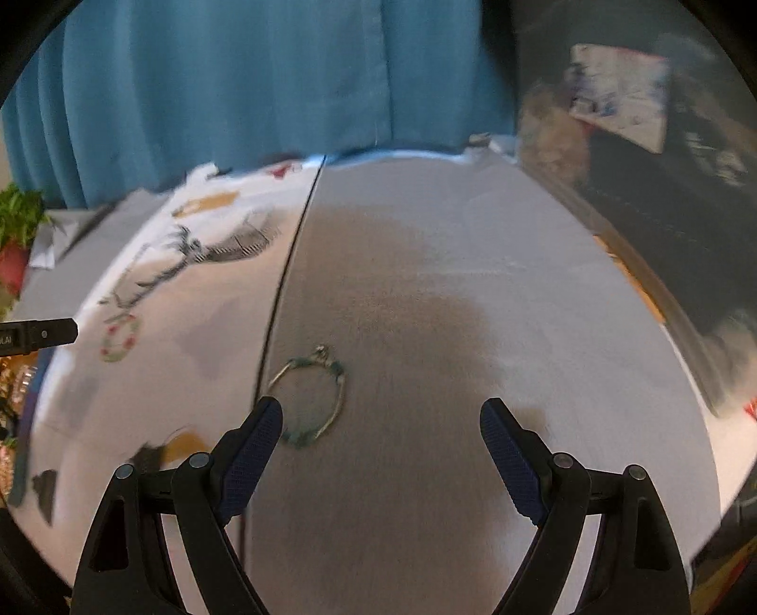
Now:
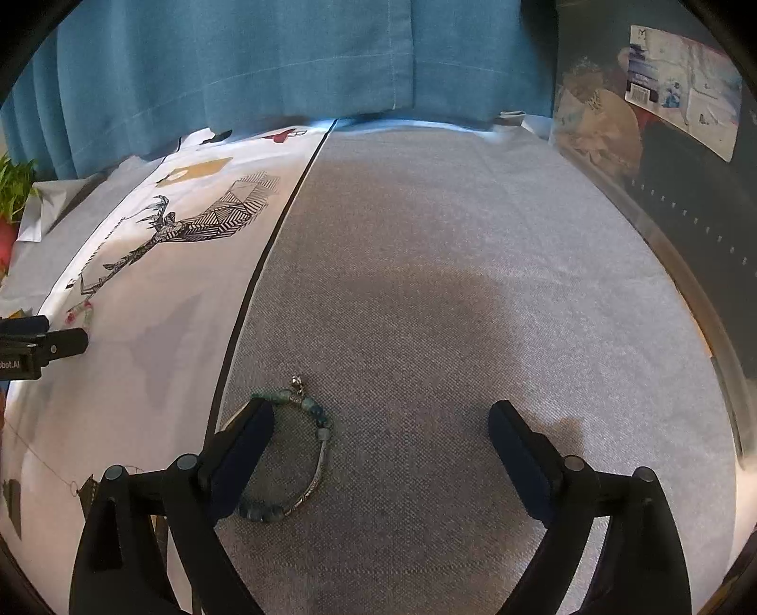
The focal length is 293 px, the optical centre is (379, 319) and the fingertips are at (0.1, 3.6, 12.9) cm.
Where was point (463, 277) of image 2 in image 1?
[440, 276]
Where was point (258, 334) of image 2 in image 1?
[288, 322]
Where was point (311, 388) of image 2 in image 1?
[330, 353]
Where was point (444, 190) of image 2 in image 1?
[424, 208]
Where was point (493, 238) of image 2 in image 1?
[465, 244]
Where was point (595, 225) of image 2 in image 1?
[553, 227]
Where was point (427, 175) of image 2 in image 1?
[408, 198]
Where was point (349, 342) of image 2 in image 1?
[355, 323]
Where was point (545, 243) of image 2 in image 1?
[509, 244]
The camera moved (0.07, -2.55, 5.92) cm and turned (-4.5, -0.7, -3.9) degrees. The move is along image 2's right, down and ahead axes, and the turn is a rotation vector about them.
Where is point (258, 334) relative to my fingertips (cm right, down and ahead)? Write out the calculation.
In image 1: (288, 322)
Lens distortion: small
With the camera's turn undone = (288, 322) rotated by (4.5, 0.7, 3.9) degrees = (292, 293)
Shift in y = 293 - 334 = -41 px
Pixels from centre = 293 - 319 = -26 px
Depth = (focal length * move down - pixels from centre * move ahead) / shift = (293 * (-2.55) - (-26) * 5.92) / (-41) = (-747.15 - (-153.92)) / (-41) = -593.23 / (-41) = 14.5 cm
Right of the camera ~ -6.4 cm
Down from the camera ~ 0.8 cm
From the fingertips = (right, down, depth) - fingertips = (-6.4, 0.8, 14.5) - (0.1, 3.6, 12.9) = (-6.5, -2.8, 1.6) cm
Between the fingers? no
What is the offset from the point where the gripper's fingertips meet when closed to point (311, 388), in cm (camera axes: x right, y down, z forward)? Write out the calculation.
In image 1: (330, 353)
Lens distortion: small
With the camera's turn undone = (330, 353) rotated by (4.5, 0.7, 3.9) degrees = (333, 327)
Shift in y = 327 - 388 = -61 px
Pixels from centre = 327 - 319 = 8 px
Depth = (focal length * move down - pixels from centre * move ahead) / shift = (293 * (-2.55) - 8 * 5.92) / (-61) = (-747.15 - 47.36) / (-61) = -794.51 / (-61) = 13.0 cm
Right of the camera ~ -3.2 cm
Down from the camera ~ 3.2 cm
From the fingertips = (right, down, depth) - fingertips = (-3.2, 3.2, 13.0) - (0.1, 3.6, 12.9) = (-3.3, -0.4, 0.1) cm
Between the fingers? maybe
